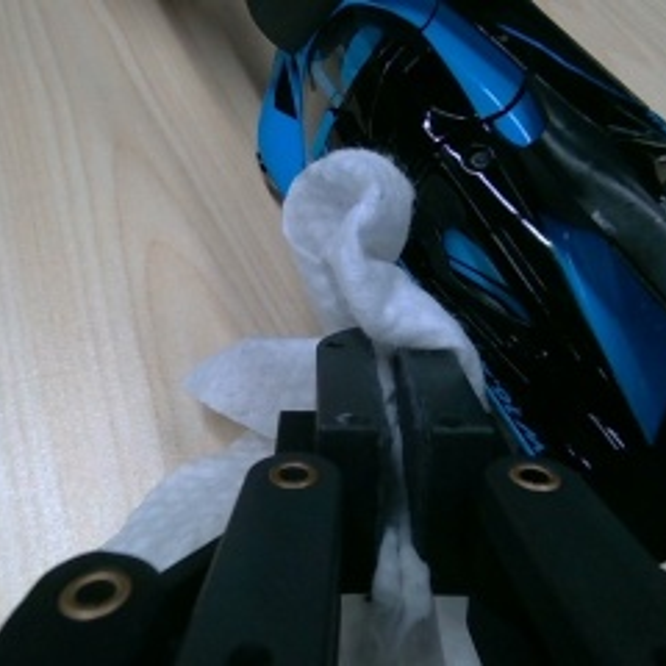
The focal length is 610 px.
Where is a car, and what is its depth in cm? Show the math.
Position in the image: (614, 270)
Opposite edges: (444, 304), (628, 93)
Size in the image = sqrt((628 - 444)**2 + (304 - 93)**2) = 280 px
Actual size ~ 3.9 cm
Distance = focal length * actual size / size in the image = 610 * 3.9 / 280 = 8.5 cm
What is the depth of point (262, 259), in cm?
15.3
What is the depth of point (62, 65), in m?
0.191
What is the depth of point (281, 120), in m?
0.154
